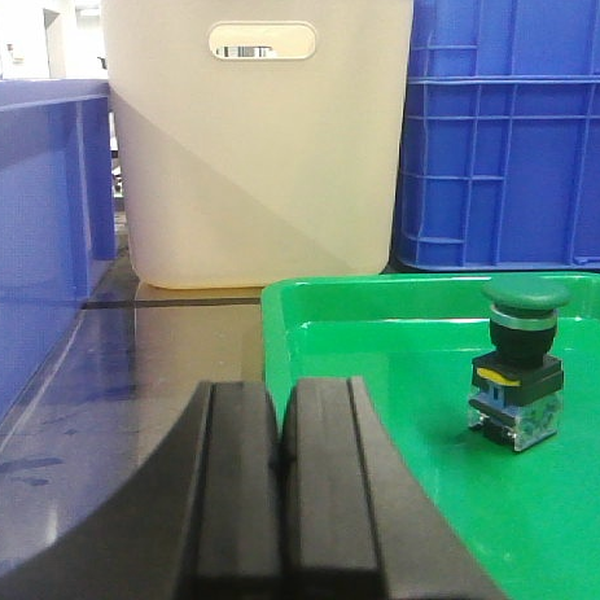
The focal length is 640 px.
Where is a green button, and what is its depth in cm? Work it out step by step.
Pixel: (525, 292)
Endpoints: (482, 292), (569, 292)
Size in pixels = 569 - 482 = 87 px
Physical size: about 3.7 cm
Depth = focal length * physical size / size in pixels = 640 * 3.7 / 87 = 27.2 cm
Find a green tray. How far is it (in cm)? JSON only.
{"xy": [598, 512], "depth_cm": 25.9}
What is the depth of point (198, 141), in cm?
48.2
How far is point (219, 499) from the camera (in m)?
0.078
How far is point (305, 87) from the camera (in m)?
0.474
